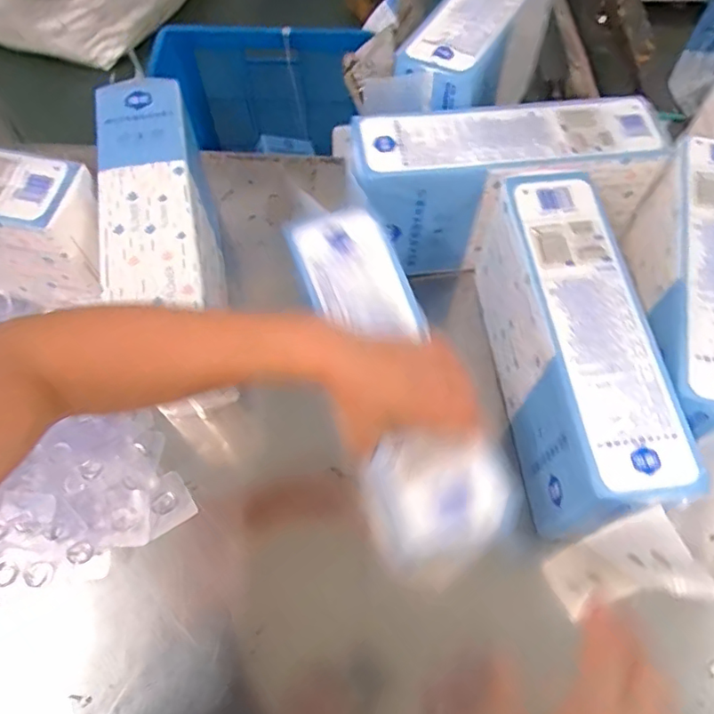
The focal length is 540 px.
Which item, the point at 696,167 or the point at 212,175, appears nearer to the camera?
the point at 696,167

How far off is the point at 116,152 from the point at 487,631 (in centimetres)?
74.9

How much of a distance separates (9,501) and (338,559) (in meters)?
0.429

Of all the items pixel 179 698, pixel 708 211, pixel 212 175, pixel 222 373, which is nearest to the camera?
pixel 222 373

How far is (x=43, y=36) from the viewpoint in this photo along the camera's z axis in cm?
171.3

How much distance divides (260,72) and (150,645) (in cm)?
140.7

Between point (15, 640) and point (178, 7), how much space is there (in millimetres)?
2210

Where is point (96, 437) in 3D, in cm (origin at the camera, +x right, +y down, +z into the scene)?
(-26.4, 8.4, 54.8)

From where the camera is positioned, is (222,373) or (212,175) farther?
(212,175)

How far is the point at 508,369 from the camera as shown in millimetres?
563

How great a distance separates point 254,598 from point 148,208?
0.548 metres

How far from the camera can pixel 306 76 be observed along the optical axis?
4.909ft

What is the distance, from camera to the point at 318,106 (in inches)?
61.93

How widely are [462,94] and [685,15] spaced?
2159 millimetres

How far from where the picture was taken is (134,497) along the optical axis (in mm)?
526

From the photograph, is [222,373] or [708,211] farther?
[708,211]

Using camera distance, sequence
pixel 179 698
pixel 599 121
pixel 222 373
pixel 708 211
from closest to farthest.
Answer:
1. pixel 222 373
2. pixel 179 698
3. pixel 708 211
4. pixel 599 121

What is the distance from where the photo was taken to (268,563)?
759mm

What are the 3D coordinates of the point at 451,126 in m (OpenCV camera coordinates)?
(0.097, -0.232, 0.568)

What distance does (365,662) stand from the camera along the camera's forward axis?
75.4 centimetres

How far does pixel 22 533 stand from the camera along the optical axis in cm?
51.1

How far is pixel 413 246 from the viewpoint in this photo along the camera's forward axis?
61.4 centimetres

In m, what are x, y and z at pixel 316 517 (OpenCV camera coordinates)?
(-0.058, 0.234, 0.757)
